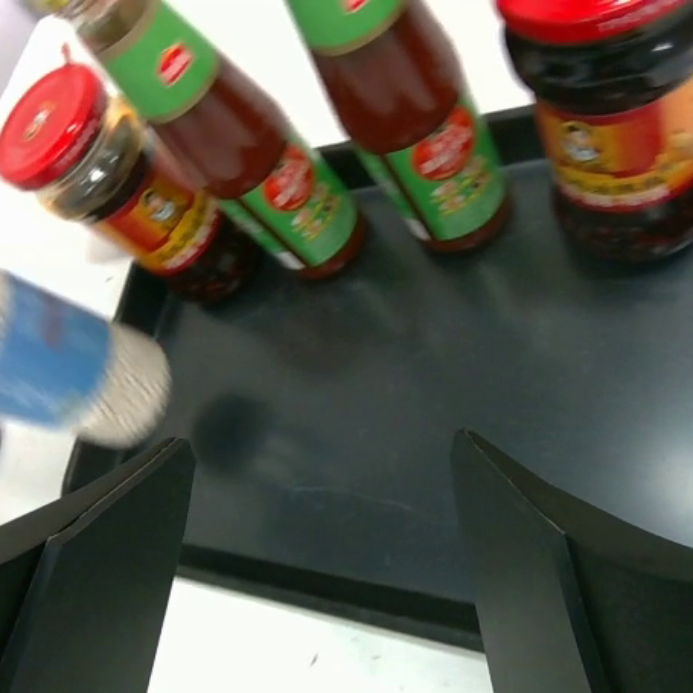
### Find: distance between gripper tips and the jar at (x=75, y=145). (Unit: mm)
Right now, the jar at (x=75, y=145) is 190 millimeters from the gripper tips.

